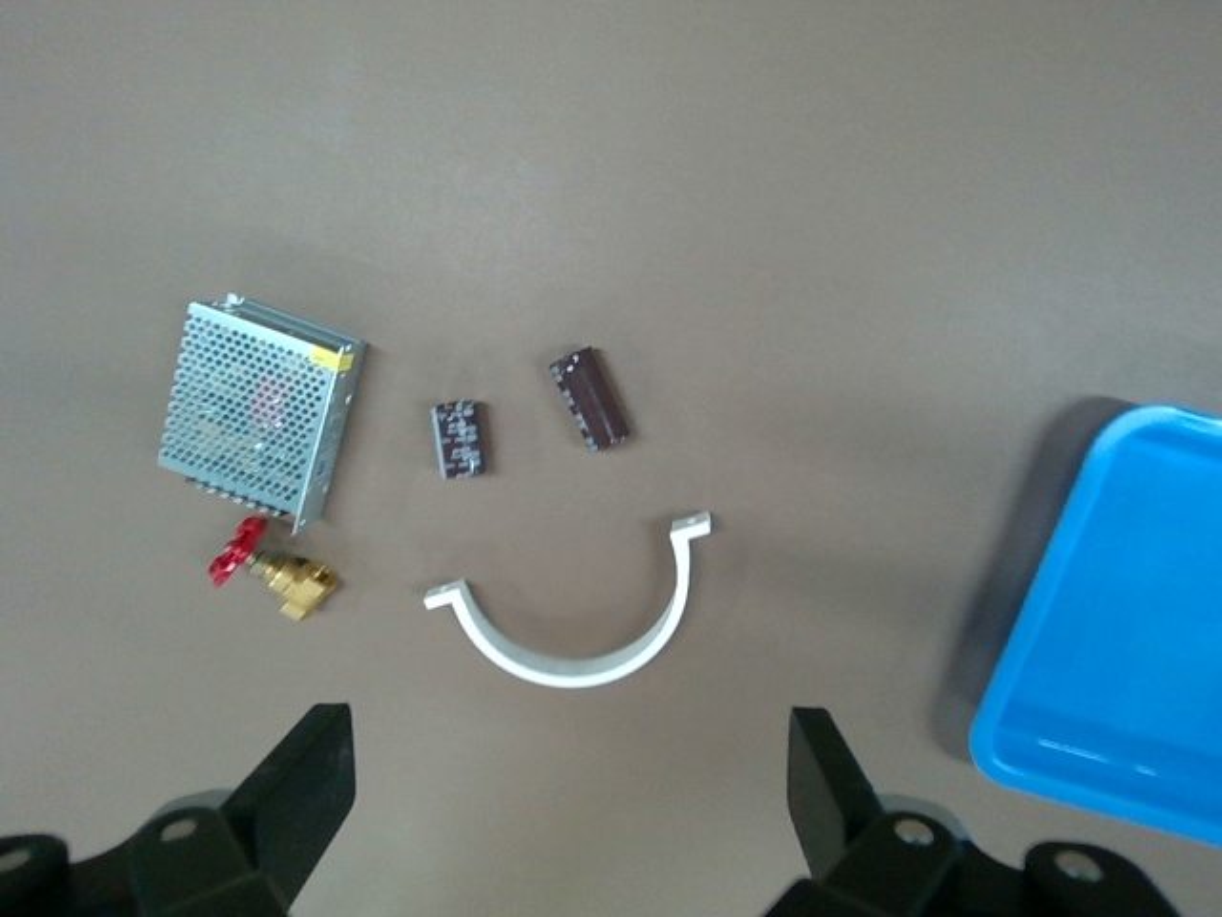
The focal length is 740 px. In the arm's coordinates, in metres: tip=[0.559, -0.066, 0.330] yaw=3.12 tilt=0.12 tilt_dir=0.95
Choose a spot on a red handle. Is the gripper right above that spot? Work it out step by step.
Red handle: at (237, 551)
Going straight down, the gripper lands at: (634, 468)
Gap right in the image ≈ -0.260 m
Gap up in the image ≈ -0.047 m
Image right, in the arm's axes = (cos(yaw), sin(yaw)) = (cos(3.12), sin(3.12)) = (-1.000, 0.022)
Image up, in the arm's axes = (-sin(yaw), cos(yaw)) = (-0.022, -1.000)
Move = gap right × image right + gap up × image up = -0.260 × (-1.000, 0.022) + (-0.047) × (-0.022, -1.000) = (0.261, 0.041) m
New position = tip + move = (0.559, -0.066) + (0.261, 0.041) = (0.820, -0.025) m
Length of the move = √(0.261² + 0.041²) = 0.264 m
Lined up (within 0.02 m)? 0.264 ≥ 0.02, so no
